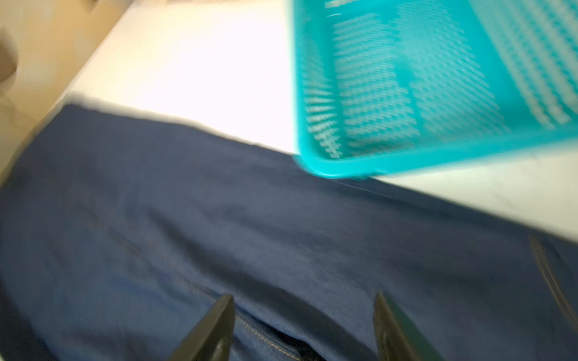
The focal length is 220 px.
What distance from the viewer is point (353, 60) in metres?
0.320

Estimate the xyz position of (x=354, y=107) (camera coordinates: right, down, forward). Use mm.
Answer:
(88, -91, 291)

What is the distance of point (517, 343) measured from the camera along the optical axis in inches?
6.47

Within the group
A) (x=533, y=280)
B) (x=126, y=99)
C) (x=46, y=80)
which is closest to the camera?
(x=533, y=280)

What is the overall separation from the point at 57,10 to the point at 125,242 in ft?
2.021

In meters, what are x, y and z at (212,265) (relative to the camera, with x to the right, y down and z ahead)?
(-0.087, 0.091, 0.261)

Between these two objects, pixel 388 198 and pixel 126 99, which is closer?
pixel 388 198

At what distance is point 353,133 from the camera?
277 millimetres

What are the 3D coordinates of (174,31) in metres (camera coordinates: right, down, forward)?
(-0.245, -0.300, 0.493)

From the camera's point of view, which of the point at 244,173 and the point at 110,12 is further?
the point at 110,12

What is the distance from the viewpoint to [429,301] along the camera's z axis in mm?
193

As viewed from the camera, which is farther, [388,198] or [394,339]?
[388,198]

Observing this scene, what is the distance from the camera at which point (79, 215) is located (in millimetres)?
367

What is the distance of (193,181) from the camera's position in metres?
0.323

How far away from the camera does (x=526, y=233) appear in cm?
18.9

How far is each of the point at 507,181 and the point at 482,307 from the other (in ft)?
0.389

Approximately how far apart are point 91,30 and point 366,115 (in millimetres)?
767

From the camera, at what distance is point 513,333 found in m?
0.168

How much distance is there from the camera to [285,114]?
322mm

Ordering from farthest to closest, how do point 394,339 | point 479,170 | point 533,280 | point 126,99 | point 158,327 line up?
point 126,99
point 158,327
point 479,170
point 533,280
point 394,339

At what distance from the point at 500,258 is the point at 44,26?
93.5 cm

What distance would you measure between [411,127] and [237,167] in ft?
0.741

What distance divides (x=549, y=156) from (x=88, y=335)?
1.788 feet
